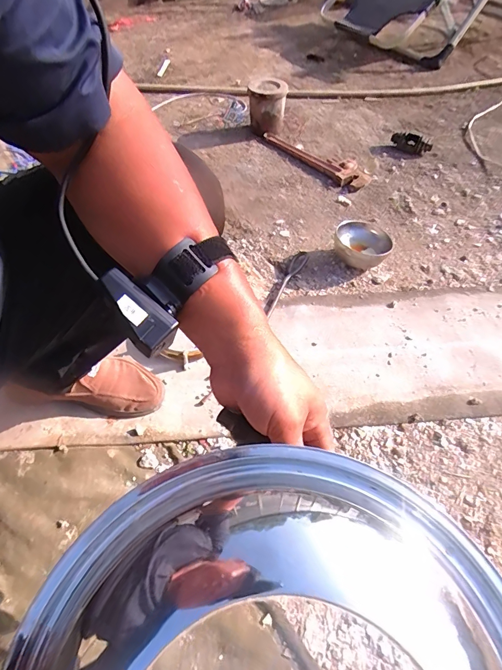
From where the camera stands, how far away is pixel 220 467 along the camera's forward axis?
0.777 ft

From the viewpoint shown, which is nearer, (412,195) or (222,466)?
(222,466)

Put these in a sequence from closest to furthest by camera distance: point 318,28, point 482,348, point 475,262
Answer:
point 482,348, point 475,262, point 318,28

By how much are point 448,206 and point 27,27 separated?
3.492 feet

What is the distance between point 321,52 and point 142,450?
2.312 meters

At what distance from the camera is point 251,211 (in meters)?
1.079

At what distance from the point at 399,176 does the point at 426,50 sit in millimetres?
1218

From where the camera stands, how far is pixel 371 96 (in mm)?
1467

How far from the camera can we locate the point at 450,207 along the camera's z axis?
1.012 m

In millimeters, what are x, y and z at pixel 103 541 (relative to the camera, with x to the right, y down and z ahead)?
(-87, 122, 222)

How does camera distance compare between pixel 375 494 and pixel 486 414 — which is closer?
pixel 375 494

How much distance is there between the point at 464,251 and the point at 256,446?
0.866 m

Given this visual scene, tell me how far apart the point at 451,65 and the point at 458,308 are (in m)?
1.881

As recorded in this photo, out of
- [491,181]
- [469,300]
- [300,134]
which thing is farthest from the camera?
[300,134]

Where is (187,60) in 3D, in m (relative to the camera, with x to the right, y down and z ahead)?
(-0.332, -1.430, 1.957)

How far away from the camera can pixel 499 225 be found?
3.061 feet

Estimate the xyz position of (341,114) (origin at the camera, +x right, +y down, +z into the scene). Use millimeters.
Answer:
(363, -884, 1510)

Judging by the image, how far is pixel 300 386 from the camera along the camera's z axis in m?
0.300

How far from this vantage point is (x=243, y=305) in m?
0.301

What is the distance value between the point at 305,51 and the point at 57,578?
2613mm

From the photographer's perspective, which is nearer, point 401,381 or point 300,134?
point 401,381

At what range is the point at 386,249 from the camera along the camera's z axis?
85.6 cm

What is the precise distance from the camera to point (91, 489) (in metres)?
0.555
